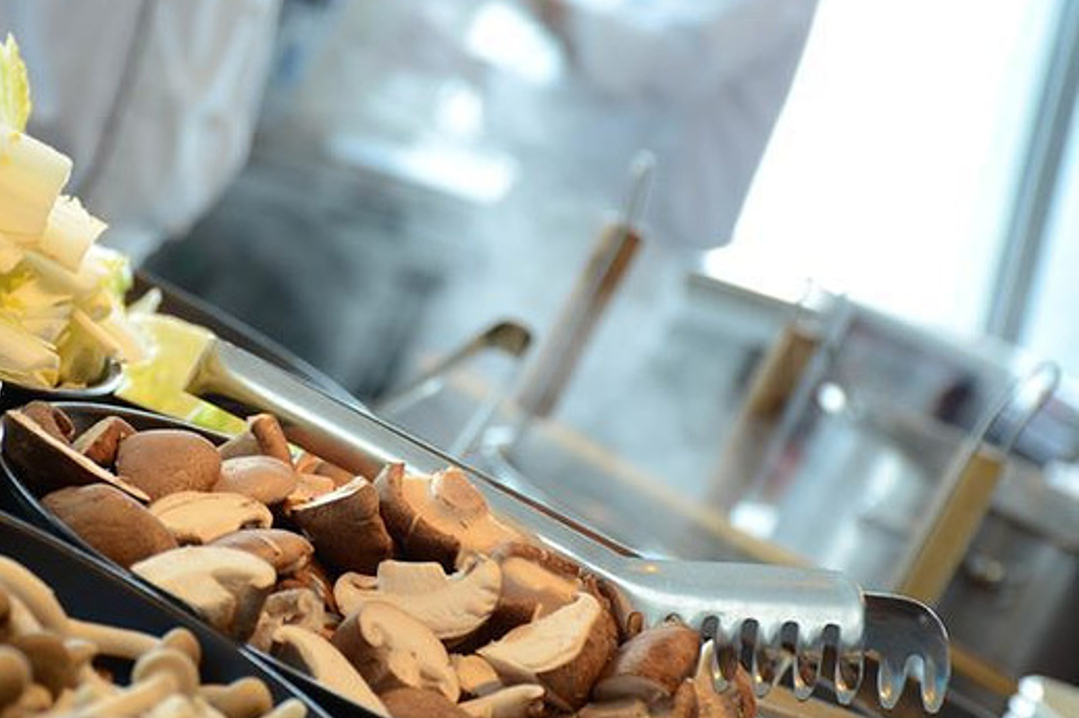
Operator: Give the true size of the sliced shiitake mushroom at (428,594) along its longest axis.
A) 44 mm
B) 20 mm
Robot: A
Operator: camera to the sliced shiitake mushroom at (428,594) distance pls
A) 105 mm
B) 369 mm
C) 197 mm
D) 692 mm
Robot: D
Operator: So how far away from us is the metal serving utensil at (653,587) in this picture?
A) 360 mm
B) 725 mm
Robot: B
